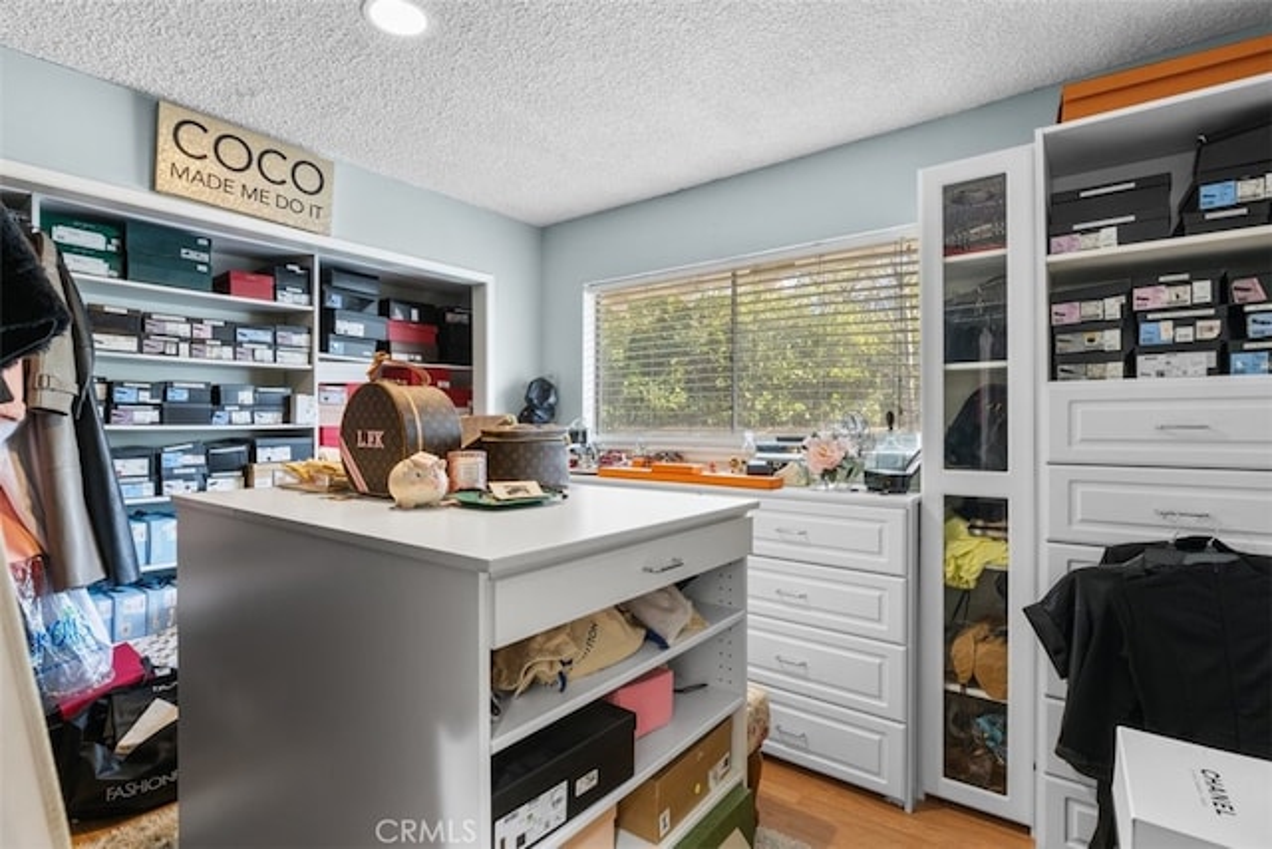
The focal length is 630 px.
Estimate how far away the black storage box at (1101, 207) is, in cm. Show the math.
Endpoints: (1046, 215), (1171, 193)
Physical span ≈ 35.5 cm
Apparent span = √((1171 − 1046)² + (215 − 193)²) = 127 px
Distance = focal length × physical span / apparent span = 630 × 35.5 / 127 = 176.1 cm
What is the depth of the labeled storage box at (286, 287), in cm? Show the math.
Endpoints: (268, 272), (311, 272)
Physical span ≈ 18.9 cm
Apparent span = 311 − 268 = 43 px
Distance = focal length × physical span / apparent span = 630 × 18.9 / 43 = 276.9 cm
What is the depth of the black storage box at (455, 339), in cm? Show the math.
Endpoints: (455, 306), (455, 365)
Physical span ≈ 32.9 cm
Apparent span = 365 − 306 = 59 px
Distance = focal length × physical span / apparent span = 630 × 32.9 / 59 = 351.3 cm
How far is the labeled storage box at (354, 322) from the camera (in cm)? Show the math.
Endpoints: (321, 320), (387, 329)
Physical span ≈ 32.1 cm
Apparent span = √((387 − 321)² + (329 − 320)²) = 67 px
Distance = focal length × physical span / apparent span = 630 × 32.1 / 67 = 301.8 cm
